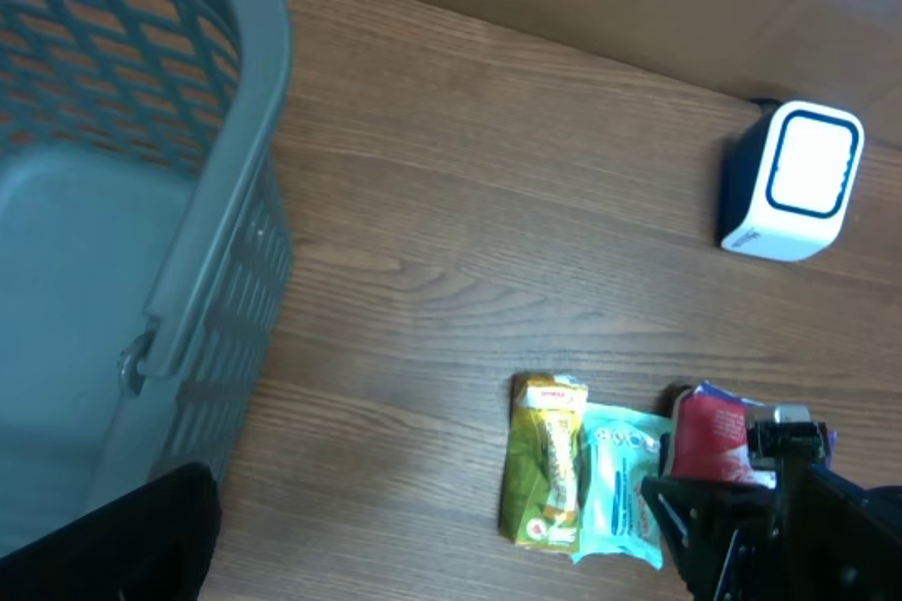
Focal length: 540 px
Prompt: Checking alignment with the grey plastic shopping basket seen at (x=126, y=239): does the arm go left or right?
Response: left

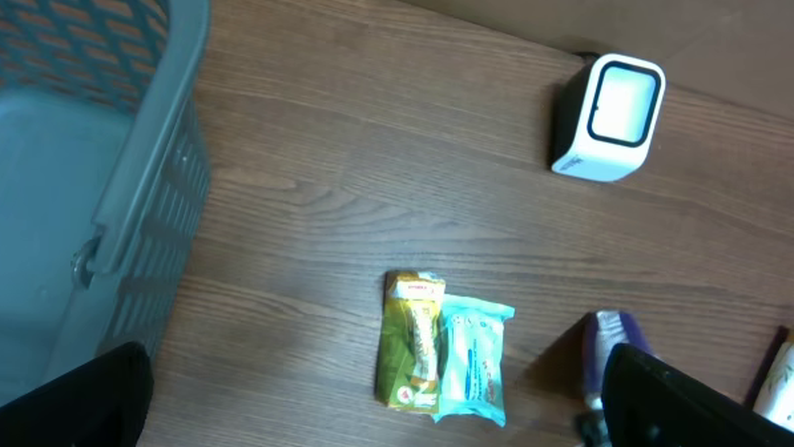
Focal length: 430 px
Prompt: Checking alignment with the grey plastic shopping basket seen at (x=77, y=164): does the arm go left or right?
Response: left

